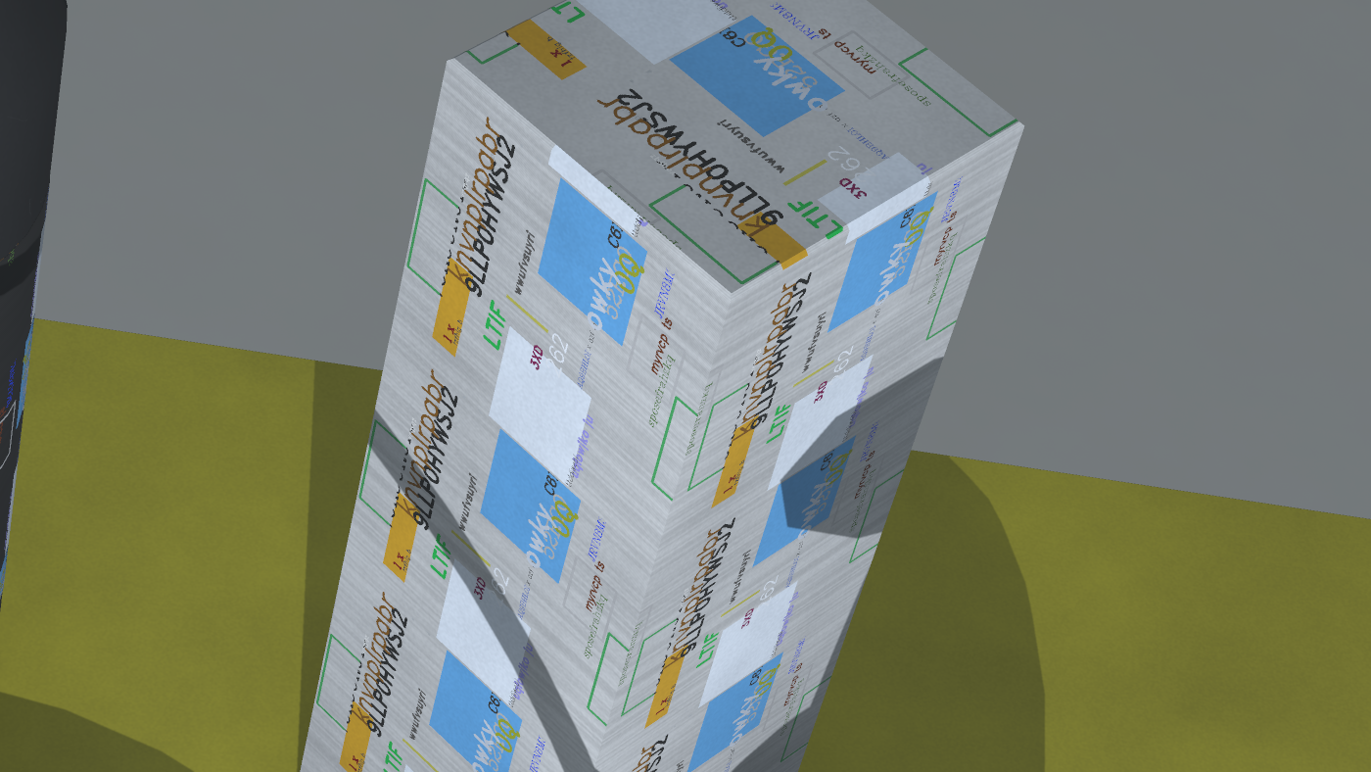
Query: How far off is the spot at pixel [912, 477] from whoever took this picture? (in inches)
Result: 36 inches
Query: How far does the spot at pixel [395, 696] lie from the point of view of this shot? (in inches)
Result: 30 inches
Query: Which of the spot at pixel [303, 590] and the spot at pixel [295, 251] is the camera farther from?
Result: The spot at pixel [295, 251]
Query: Which is the more faraway one, the spot at pixel [1034, 170] or the spot at pixel [373, 482]?
Result: The spot at pixel [1034, 170]
Query: Give me the range from the camera to the spot at pixel [457, 216]. (in inches)
Result: 27 inches
Query: What is the direct line distance between the spot at pixel [395, 696] and the spot at pixel [303, 590]? (in inches)
Result: 3 inches
